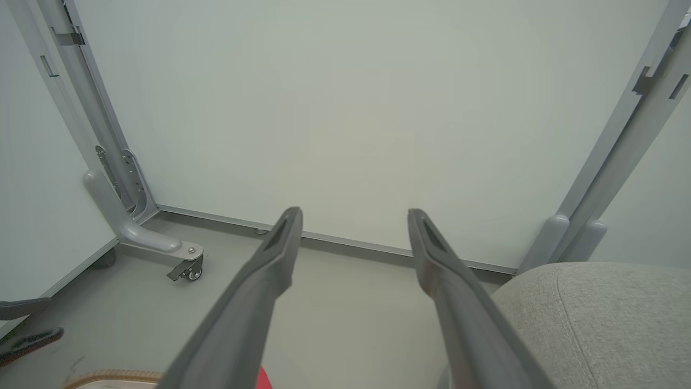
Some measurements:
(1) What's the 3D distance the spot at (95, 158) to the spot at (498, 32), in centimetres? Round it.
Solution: 76 centimetres
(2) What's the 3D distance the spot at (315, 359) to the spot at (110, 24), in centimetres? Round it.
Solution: 73 centimetres
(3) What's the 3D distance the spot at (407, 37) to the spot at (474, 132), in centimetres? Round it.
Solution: 19 centimetres
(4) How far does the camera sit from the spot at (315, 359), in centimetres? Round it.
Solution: 48 centimetres
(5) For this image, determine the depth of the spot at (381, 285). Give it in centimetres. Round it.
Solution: 62 centimetres
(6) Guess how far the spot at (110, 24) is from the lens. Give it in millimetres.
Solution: 469 millimetres
